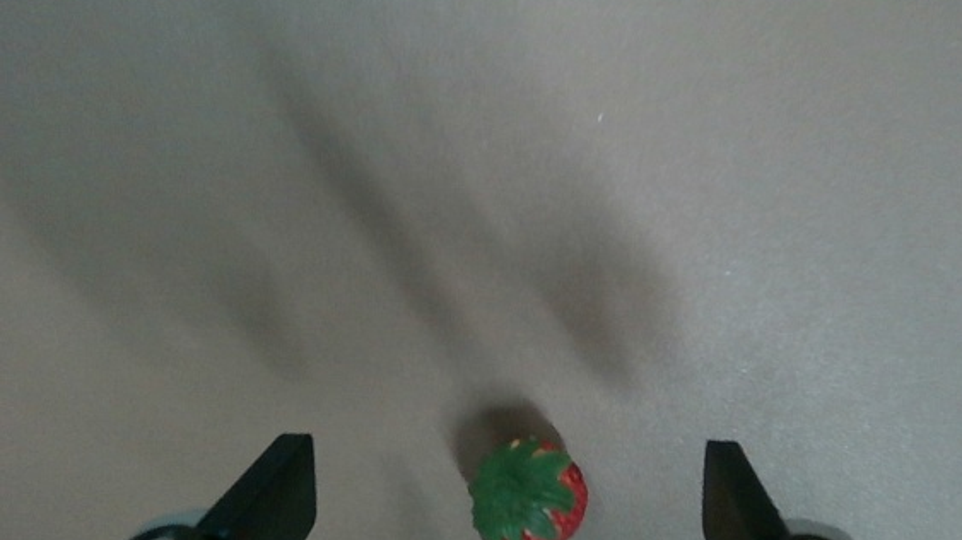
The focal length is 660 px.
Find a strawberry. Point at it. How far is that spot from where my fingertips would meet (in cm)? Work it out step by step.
Where the fingertips would meet: at (510, 478), depth ~ 16.4 cm
Strawberry: at (530, 493), depth ~ 17.4 cm
Ahead = object depth - fingertip depth = 17.4 - 16.4 = 1.0 cm
Right of the fingertips ~ 0.5 cm
Down from the fingertips ~ 0.8 cm
Straight-line distance = sqrt(ahead**2 + right**2 + down**2) = sqrt(1.0**2 + 0.5**2 + 0.8**2) = 1.4 cm
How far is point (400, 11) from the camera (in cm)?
17.5
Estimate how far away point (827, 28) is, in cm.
17.6
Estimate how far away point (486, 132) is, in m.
0.179
